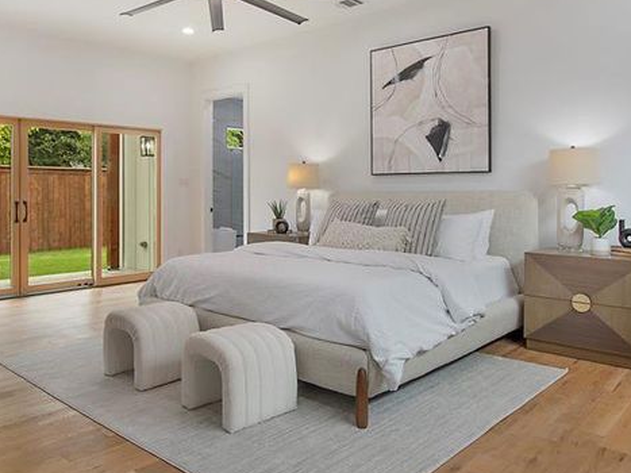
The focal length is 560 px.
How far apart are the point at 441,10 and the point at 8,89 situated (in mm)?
4623

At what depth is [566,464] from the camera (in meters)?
2.45

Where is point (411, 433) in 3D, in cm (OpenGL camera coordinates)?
(46, -93, -274)

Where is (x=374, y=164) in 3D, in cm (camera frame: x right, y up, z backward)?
(60, 74, -559)

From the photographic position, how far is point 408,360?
3.09m

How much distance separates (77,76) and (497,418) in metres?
5.93

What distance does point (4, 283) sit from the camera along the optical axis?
20.6 ft

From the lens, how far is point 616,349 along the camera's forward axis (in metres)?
3.72

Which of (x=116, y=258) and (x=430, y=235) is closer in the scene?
(x=430, y=235)

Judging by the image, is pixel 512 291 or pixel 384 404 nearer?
pixel 384 404

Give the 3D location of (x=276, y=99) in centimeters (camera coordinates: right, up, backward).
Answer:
(-46, 166, -660)

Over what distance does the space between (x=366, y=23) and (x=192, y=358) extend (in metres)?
4.04

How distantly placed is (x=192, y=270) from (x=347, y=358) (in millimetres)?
1486

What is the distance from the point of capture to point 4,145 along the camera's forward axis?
6.15 meters

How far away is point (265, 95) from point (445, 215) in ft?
10.1

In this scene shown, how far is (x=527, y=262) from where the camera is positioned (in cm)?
409

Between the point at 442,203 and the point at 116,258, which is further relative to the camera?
the point at 116,258

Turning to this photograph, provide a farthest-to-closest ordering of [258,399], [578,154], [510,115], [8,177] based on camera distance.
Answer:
[8,177] > [510,115] > [578,154] > [258,399]

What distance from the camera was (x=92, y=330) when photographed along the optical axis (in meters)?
4.76

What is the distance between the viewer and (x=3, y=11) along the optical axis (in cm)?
542

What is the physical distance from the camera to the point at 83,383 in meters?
3.45

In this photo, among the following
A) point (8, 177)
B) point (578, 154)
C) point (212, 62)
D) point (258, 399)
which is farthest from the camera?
point (212, 62)

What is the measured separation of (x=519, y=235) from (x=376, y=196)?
1480 mm
